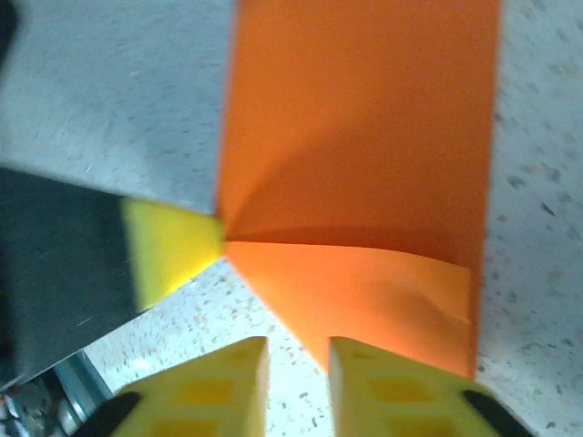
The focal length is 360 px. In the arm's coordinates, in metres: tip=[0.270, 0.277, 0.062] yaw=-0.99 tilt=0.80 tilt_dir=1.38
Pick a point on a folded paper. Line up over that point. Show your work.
Folded paper: pixel (364, 164)
Going straight down, the gripper lands at: (380, 319)
Offset right in the image ≈ -0.004 m
Offset up in the image ≈ 0.060 m
Image right, in the arm's axes = (cos(yaw), sin(yaw)) = (cos(-0.99), sin(-0.99)) = (0.549, -0.836)
Image up, in the arm's axes = (-sin(yaw), cos(yaw)) = (0.836, 0.549)
Move = offset right × image right + offset up × image up = -0.004 × (0.549, -0.836) + 0.060 × (0.836, 0.549) = (0.048, 0.036) m
New position = tip + move = (0.270, 0.277) + (0.048, 0.036) = (0.318, 0.313) m
Length of the move = √(0.048² + 0.036²) = 0.060 m
Lined up already (within 0.02 m)? 0.060 ≥ 0.02, so no
